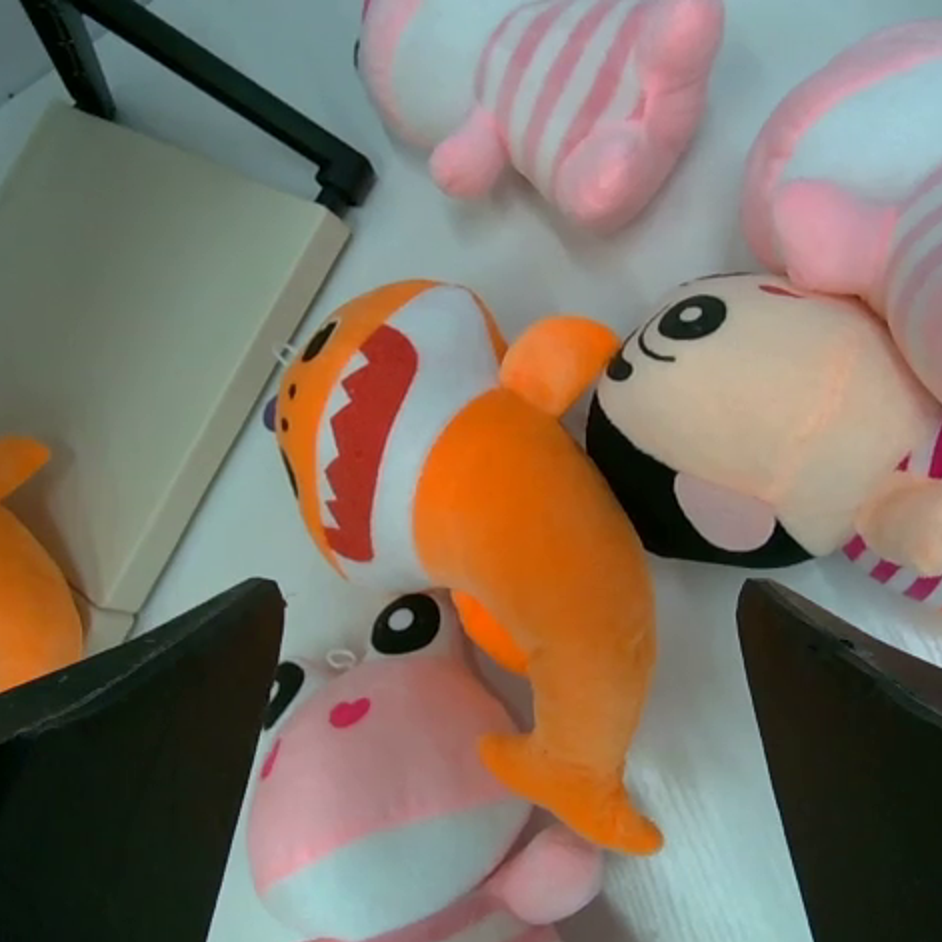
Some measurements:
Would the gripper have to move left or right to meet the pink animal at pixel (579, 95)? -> right
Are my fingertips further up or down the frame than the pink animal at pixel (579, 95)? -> down
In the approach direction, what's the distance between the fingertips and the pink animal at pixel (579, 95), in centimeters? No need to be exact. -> 25
